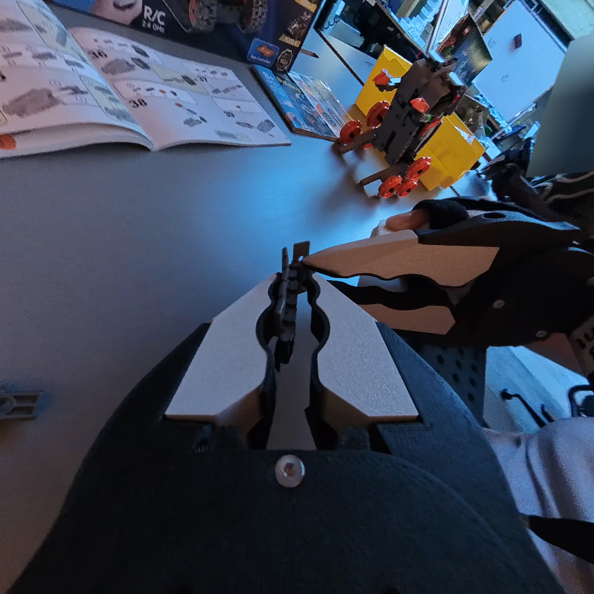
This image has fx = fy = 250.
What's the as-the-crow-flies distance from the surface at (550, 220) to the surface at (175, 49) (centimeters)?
approximately 115.9 centimeters

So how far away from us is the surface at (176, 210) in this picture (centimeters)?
approximately 18.5 centimeters

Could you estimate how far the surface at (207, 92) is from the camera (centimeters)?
approximately 27.2 centimeters

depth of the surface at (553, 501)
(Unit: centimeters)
approximately 20.7 centimeters

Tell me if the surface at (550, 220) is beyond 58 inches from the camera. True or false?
false

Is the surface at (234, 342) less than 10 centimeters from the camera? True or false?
true

